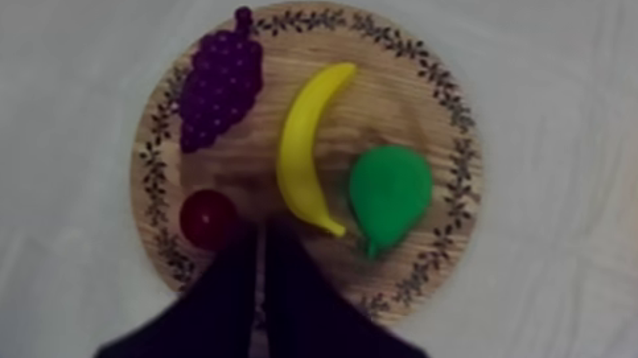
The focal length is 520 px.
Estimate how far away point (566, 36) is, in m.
0.445
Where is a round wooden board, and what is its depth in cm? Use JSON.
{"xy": [399, 107], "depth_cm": 44.1}
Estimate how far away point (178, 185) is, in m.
0.445
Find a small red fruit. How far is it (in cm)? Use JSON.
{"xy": [208, 213], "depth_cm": 40.4}
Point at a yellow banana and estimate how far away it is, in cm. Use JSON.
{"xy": [297, 175], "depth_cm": 41.0}
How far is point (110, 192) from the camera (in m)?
0.455
